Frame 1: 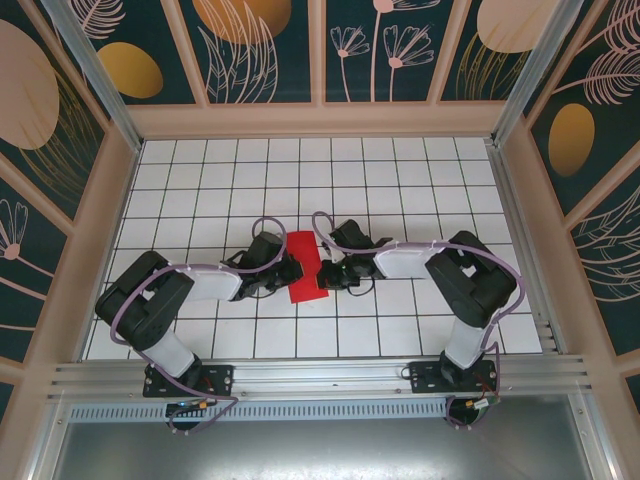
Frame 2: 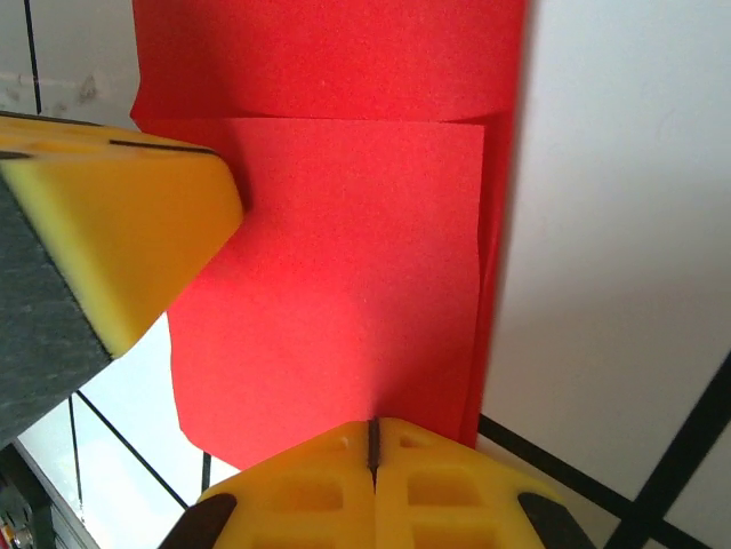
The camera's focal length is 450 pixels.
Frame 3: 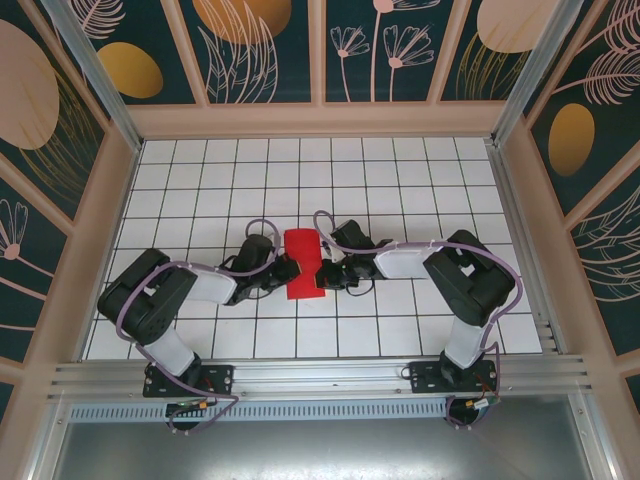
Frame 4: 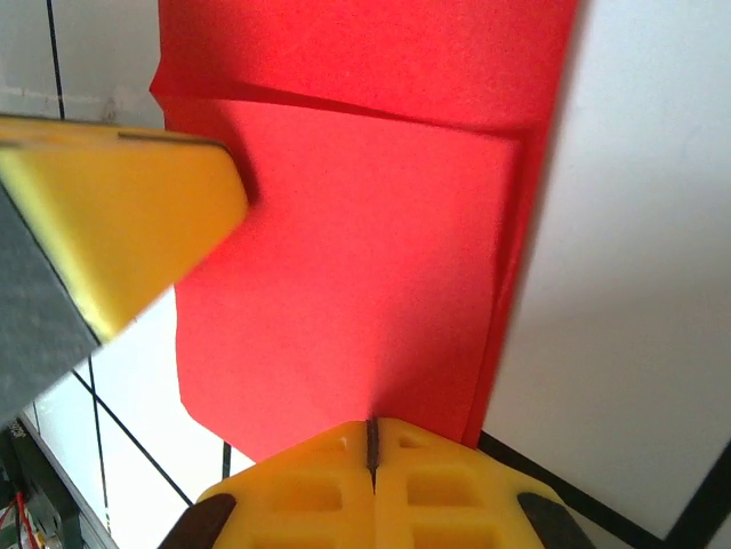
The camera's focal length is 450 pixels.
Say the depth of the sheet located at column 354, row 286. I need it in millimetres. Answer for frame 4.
87mm
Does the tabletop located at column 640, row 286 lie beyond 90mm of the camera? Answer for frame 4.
no
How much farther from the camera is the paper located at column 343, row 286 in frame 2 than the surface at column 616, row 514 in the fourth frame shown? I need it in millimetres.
22mm
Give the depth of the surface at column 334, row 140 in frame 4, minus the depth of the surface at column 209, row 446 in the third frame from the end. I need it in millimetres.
-55mm
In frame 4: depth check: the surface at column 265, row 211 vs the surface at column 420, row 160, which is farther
the surface at column 265, row 211
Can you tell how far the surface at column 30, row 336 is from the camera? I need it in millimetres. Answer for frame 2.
72mm
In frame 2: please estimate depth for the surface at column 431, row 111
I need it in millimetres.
71mm
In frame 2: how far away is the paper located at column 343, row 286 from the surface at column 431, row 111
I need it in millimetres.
36mm
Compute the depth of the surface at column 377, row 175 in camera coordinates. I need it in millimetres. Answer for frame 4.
77mm
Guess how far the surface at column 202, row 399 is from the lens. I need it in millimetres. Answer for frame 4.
139mm
